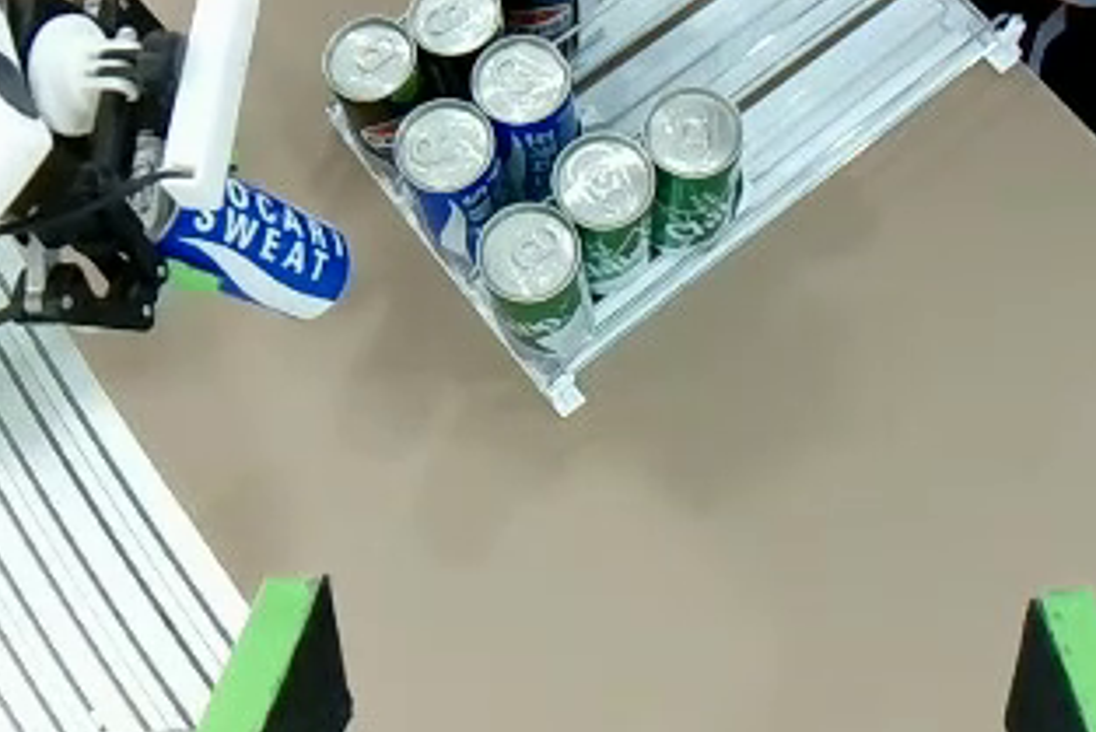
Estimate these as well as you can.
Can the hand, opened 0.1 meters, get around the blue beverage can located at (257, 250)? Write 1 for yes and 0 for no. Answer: 1
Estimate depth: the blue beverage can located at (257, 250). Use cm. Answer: 54.4 centimeters
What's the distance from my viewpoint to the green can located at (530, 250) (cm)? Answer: 61.7 centimeters
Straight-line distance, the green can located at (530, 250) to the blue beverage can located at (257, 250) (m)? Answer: 0.137 meters
